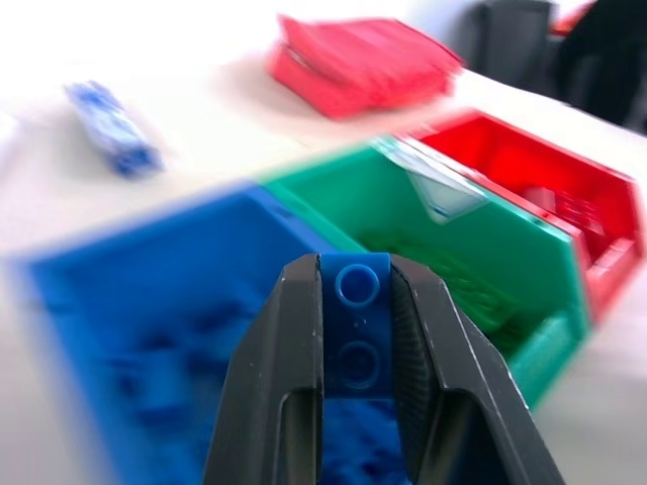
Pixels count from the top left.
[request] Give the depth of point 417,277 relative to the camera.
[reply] about 3.1 inches
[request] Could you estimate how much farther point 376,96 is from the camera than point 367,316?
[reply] about 15.7 inches
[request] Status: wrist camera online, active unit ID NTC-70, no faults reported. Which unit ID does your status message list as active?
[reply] The active unit ID is NTC-70.
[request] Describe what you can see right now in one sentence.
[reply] My gripper is holding a small blue brick in front of blue, green and red bins on a pale table, with a red pouch and a blue and white packet behind them.
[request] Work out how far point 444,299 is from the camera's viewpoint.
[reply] about 2.8 inches
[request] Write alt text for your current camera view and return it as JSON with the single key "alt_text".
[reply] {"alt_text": "A dark gripper holding a blue brick above a light tabletop with blue, green and red bins"}
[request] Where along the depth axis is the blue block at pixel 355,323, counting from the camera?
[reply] about 3.3 inches
